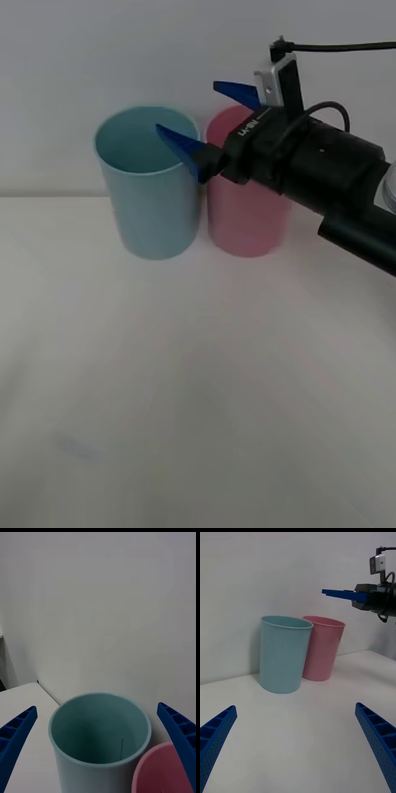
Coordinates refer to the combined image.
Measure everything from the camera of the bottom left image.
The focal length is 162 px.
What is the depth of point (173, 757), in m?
0.22
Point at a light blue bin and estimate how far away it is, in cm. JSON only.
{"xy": [82, 777], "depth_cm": 20.8}
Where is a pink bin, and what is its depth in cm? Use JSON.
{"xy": [163, 770], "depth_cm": 22.2}
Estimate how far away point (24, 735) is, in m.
0.11
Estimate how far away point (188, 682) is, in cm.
22.7
